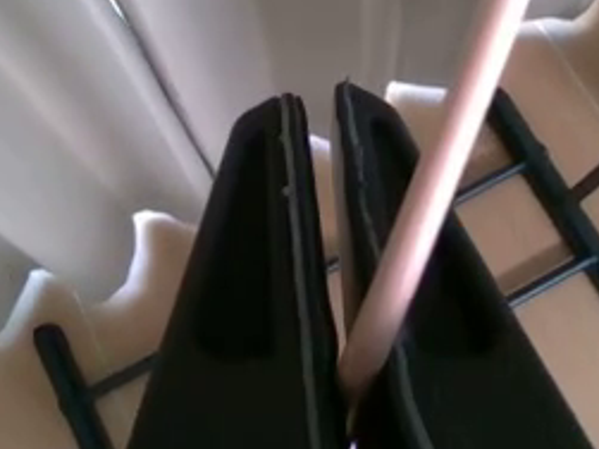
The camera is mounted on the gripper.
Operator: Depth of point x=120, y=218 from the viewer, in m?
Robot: 1.055 meters
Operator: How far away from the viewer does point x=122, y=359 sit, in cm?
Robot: 114.0 centimeters
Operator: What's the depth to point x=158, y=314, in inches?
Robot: 45.4 inches
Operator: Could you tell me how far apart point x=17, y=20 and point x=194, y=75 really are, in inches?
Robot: 7.7 inches
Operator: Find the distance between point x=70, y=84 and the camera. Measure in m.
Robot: 0.671 meters
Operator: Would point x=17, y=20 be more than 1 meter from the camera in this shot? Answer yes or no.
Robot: no
